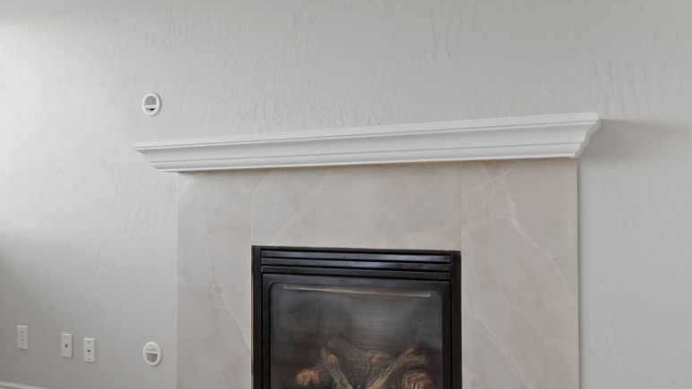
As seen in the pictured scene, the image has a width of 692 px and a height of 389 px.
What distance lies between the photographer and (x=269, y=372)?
2189 millimetres

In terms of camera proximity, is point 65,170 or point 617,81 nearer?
point 617,81

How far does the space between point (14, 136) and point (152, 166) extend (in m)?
0.94

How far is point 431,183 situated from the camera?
6.45ft

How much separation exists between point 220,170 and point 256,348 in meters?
0.70

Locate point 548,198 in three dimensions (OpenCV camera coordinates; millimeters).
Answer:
(636, 13, 1832)

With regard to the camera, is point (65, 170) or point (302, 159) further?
point (65, 170)

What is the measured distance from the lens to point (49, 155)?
8.84 feet

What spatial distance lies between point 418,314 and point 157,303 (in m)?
1.14

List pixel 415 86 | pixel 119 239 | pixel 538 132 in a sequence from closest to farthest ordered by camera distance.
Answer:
pixel 538 132 < pixel 415 86 < pixel 119 239

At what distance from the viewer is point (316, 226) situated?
211cm

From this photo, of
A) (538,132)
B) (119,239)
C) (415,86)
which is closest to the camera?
(538,132)

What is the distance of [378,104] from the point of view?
2.09m

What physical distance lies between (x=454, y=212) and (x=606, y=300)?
53cm

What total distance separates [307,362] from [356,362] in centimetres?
19

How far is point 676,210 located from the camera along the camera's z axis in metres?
1.74

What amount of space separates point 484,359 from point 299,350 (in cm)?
68

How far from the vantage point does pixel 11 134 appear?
2790 millimetres

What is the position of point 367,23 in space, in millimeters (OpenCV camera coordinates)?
(78, -617, 2114)

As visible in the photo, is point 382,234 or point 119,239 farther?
point 119,239

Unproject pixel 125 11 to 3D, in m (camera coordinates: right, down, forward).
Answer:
(-0.97, -0.80, 2.54)

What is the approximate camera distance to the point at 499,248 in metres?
1.88

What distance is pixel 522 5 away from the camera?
1916 millimetres
